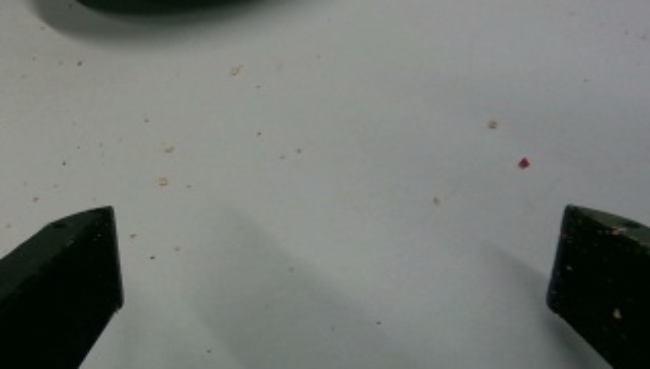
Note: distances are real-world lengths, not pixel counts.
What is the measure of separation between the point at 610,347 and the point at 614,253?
1.6 cm

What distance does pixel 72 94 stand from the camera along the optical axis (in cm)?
17.0

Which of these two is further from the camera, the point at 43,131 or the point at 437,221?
the point at 43,131

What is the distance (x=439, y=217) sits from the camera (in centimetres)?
12.1

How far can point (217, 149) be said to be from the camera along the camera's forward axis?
0.473ft

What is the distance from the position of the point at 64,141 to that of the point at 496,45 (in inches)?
6.17

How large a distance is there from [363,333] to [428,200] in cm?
4.0

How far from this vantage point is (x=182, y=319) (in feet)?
0.373

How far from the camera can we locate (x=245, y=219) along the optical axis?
0.421 ft

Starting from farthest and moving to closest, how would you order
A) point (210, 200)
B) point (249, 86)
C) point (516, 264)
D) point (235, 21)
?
point (235, 21)
point (249, 86)
point (210, 200)
point (516, 264)

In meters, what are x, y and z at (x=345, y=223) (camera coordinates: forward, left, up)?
(0.123, -0.005, -0.011)

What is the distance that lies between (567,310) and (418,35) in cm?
10.4

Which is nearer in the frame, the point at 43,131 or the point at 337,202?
the point at 337,202

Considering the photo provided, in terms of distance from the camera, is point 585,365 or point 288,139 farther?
point 288,139

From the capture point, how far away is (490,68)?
5.81 inches

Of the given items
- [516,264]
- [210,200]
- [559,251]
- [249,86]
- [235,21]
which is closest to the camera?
[559,251]

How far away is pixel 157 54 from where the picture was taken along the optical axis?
0.581 ft

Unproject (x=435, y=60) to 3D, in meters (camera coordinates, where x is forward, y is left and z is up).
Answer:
(0.153, -0.037, 0.042)

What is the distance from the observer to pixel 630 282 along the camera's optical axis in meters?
0.071

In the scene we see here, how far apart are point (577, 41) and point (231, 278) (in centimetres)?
13.2

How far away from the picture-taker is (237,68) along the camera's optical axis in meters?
0.165

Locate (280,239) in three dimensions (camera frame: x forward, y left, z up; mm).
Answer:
(123, 13, -15)

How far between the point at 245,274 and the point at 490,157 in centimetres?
7.6
